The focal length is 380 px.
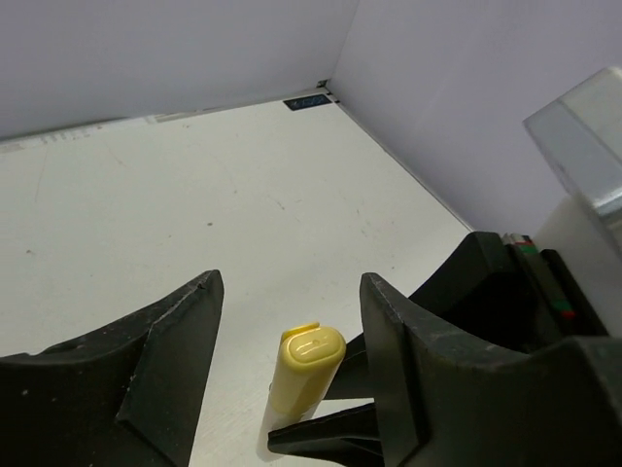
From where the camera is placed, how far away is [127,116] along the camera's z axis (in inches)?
24.48

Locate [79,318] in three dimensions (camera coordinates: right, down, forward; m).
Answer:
(-0.236, 0.086, 0.397)

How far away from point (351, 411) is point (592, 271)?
0.10 meters

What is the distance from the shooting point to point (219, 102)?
0.71 meters

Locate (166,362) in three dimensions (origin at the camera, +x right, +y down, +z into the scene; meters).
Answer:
(-0.033, 0.030, 0.091)

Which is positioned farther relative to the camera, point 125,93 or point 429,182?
point 429,182

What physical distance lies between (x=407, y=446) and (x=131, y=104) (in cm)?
66.2

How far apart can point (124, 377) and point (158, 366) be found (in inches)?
0.63

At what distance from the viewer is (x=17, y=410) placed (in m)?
0.05

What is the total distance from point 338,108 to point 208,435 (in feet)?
2.09

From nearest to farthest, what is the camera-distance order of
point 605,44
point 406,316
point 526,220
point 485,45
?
point 406,316, point 605,44, point 485,45, point 526,220

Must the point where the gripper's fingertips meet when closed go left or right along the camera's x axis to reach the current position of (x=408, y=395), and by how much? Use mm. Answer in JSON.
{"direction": "right", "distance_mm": 27}

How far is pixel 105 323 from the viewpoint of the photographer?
0.40m

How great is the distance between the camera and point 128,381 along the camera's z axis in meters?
0.07

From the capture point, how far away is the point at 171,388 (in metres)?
0.09

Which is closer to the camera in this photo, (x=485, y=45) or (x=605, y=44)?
(x=605, y=44)

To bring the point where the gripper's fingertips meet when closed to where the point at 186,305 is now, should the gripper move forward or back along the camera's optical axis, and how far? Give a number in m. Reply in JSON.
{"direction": "back", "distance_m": 0.044}

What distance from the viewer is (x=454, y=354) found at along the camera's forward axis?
6.9 centimetres

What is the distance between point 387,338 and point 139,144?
56.8 cm

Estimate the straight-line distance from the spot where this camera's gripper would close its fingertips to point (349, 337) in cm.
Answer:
34.4

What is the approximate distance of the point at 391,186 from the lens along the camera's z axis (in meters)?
0.68

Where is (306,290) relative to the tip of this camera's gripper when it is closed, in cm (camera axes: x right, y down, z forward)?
(0.9, 5.2, 34.5)

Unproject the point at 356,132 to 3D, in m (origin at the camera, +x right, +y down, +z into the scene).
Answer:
(0.103, -0.203, 0.745)

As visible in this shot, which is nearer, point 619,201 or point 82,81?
point 619,201

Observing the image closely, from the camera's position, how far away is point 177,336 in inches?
3.84

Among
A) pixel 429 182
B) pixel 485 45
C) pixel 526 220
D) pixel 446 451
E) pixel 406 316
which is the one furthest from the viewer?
pixel 429 182

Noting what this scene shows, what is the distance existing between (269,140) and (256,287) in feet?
0.96
